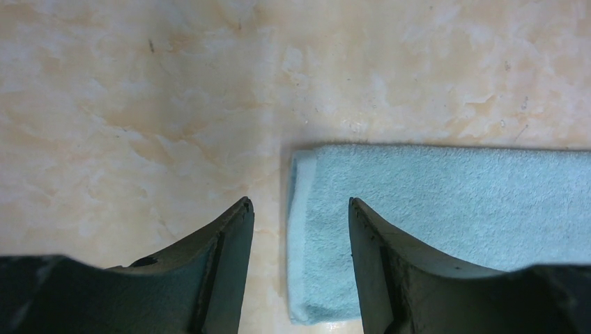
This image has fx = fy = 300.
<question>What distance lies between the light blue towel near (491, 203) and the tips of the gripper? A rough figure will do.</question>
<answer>8 inches</answer>
